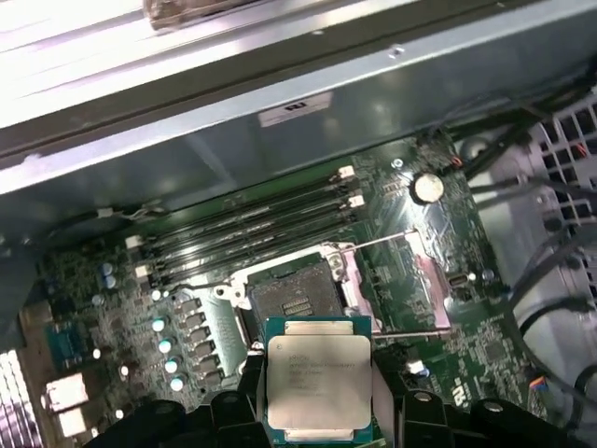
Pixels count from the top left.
Q: Straight-line distance, point 318,310 to point 120,222, in inches?
A: 5.6 inches
Q: Depth-wise, which is further back, point 351,178 or point 118,184?
A: point 351,178
Q: Can you tell how far point 220,317 is from the camera, in inches?
A: 10.0 inches
Q: Tell me how far into the scene point 82,42 sits, measured from the camera. Measure in inches.
A: 11.2 inches
Q: What's the range from the camera to point 318,310, in inches?
A: 9.6 inches
Q: Could you estimate how far point 120,222 is from the camera, in inches?
A: 9.6 inches
Q: Work out how far point 307,278 is from the camera's viewpoint. Measure in inches.
A: 9.9 inches
